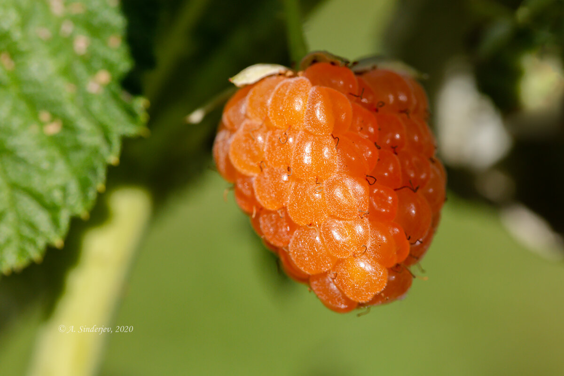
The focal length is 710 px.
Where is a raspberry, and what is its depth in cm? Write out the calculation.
Pixel: (336, 177)
Edges: (279, 69), (401, 296)
Span in the image = sqrt((401 - 279)**2 + (296 - 69)**2) = 258 px
Physical span ~ 2.0 cm
Distance = focal length * physical span / span in the image = 710 * 2.0 / 258 = 5.5 cm
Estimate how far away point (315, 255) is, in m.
0.054
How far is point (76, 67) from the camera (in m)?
0.058
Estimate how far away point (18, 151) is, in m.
0.057
